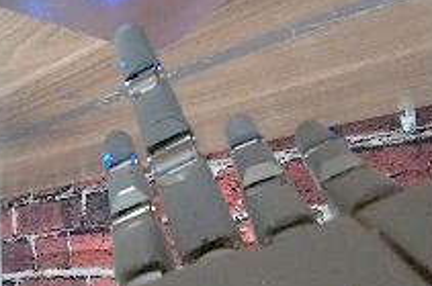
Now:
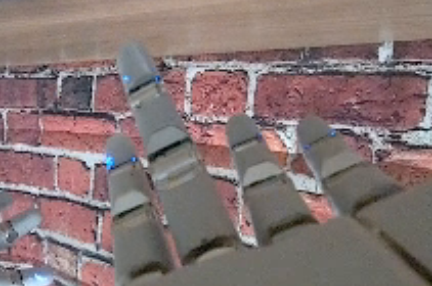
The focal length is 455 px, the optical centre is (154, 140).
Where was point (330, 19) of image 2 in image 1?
[345, 100]
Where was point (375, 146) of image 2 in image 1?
hidden
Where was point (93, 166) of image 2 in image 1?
hidden
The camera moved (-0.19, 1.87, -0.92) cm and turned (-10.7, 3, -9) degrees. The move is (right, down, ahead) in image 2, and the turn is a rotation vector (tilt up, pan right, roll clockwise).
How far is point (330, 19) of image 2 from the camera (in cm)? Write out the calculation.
In image 1: (345, 100)
Lens distortion: small, but non-square pixels can throw off triangulation
Estimated depth ≈ 44.0 cm
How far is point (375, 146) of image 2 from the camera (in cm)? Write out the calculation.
In image 1: hidden, so can't triangulate
Estimated depth ≈ 49.1 cm
